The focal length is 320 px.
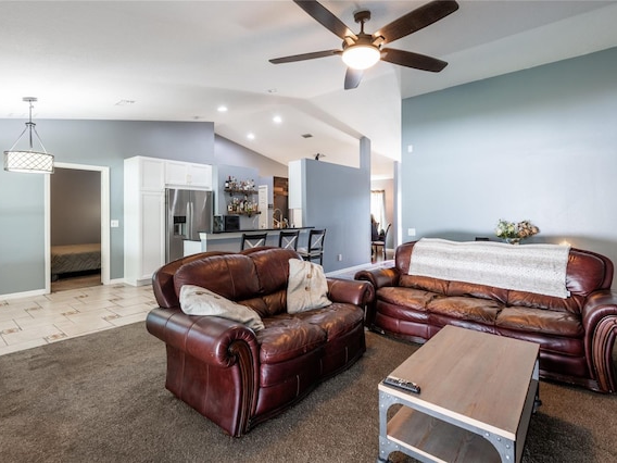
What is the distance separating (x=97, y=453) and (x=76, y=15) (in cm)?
298

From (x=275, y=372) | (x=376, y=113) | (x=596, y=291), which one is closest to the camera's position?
(x=275, y=372)

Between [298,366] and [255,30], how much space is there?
3011 mm

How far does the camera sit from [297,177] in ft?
21.0

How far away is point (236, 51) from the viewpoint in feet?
11.6

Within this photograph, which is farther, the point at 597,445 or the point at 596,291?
the point at 596,291

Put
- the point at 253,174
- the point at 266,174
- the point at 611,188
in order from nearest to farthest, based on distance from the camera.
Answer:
the point at 611,188 → the point at 253,174 → the point at 266,174

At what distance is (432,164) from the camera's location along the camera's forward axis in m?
5.12

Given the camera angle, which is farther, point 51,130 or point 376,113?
point 376,113

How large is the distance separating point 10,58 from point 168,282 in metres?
2.65

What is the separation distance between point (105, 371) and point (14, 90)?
337 centimetres

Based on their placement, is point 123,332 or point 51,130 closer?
point 123,332

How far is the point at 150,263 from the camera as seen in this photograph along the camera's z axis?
19.6 ft

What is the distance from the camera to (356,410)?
204 centimetres

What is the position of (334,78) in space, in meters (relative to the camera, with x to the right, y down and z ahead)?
(0.38, -2.25, 4.76)

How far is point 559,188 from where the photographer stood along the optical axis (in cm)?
410

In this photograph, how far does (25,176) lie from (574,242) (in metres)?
7.76

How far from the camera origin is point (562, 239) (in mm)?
4089

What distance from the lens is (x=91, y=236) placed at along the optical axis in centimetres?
782

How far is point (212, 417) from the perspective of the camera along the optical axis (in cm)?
190

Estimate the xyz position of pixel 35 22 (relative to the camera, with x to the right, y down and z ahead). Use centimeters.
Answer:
(-207, -158, 249)

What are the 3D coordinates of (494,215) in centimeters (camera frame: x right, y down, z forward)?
(268, -23, 458)

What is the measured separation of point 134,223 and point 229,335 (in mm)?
5062
